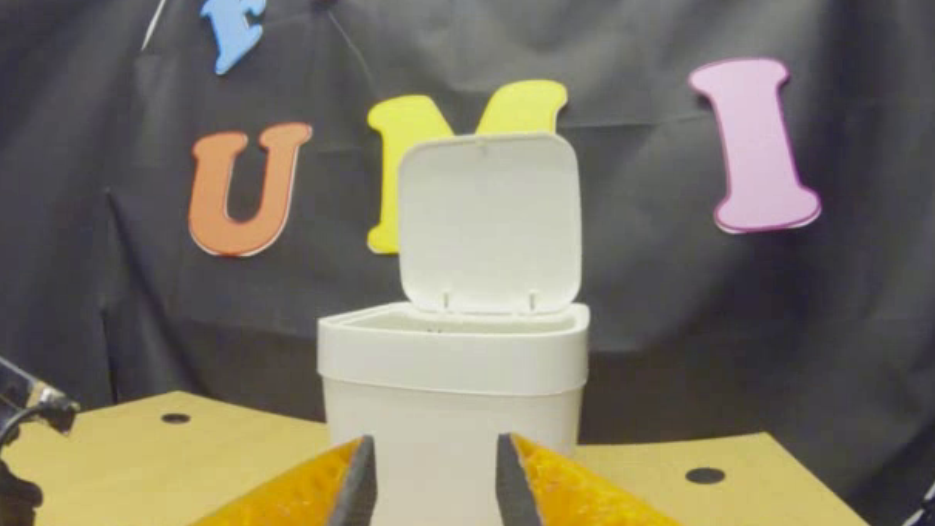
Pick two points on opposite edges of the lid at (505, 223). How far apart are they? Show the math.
Actual span ≈ 19.2 cm
Opposite edges: (398, 223), (580, 223)
Span in the image = 580 − 398 = 182 px
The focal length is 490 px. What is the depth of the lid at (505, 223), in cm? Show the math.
Distance from the camera = focal length × actual span ÷ span in the image = 490 × 19.2 ÷ 182 = 51.7 cm
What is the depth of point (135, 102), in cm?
109.4
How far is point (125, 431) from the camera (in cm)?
65.7
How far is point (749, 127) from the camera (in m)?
0.608
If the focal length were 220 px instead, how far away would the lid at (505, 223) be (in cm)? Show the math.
Distance from the camera = focal length × actual span ÷ span in the image = 220 × 19.2 ÷ 182 = 23.2 cm
